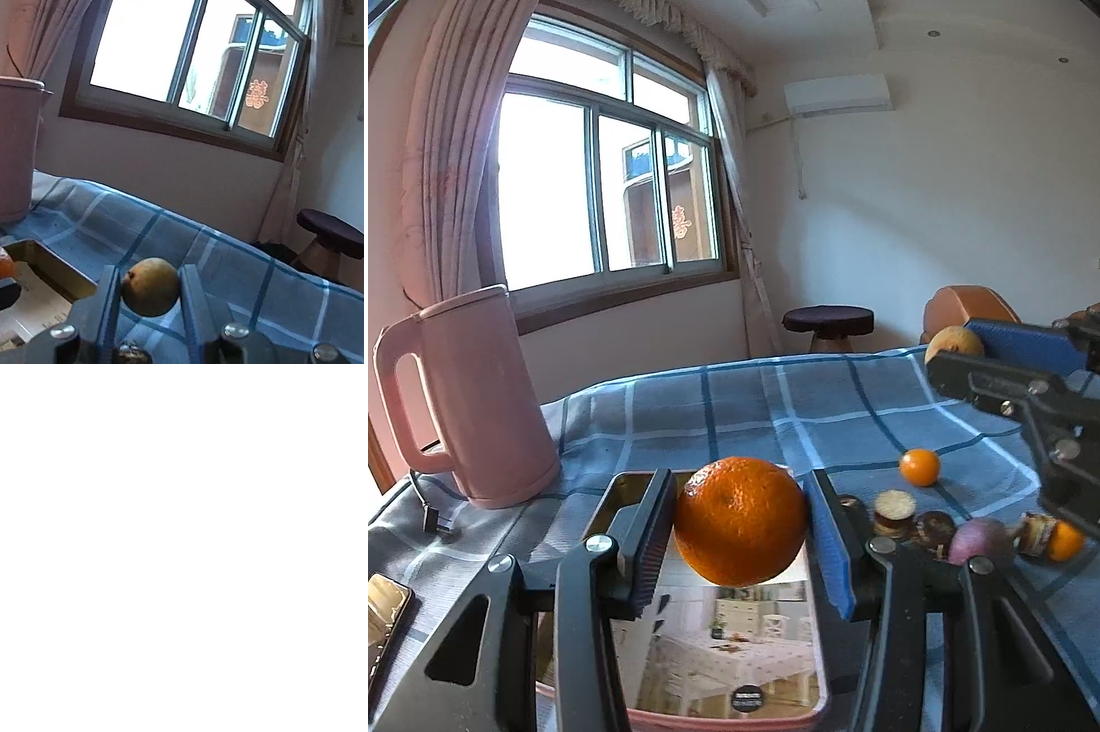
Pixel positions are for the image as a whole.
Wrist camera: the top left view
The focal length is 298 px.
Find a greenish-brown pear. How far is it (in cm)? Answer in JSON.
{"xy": [150, 287], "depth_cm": 11.2}
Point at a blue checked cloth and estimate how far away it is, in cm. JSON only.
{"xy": [278, 294], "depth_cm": 39.7}
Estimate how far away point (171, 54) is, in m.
1.466
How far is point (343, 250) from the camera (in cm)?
170.2
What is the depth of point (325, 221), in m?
1.889
